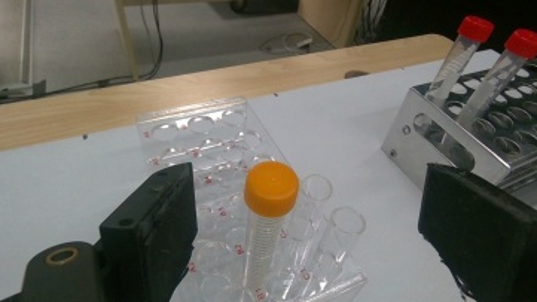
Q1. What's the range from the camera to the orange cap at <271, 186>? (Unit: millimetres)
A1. 122 millimetres

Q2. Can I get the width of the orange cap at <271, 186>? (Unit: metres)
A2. 0.020 metres

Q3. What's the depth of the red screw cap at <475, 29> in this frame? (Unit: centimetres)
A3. 22.7 centimetres

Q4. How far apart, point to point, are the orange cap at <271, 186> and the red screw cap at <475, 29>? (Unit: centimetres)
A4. 21.0 centimetres

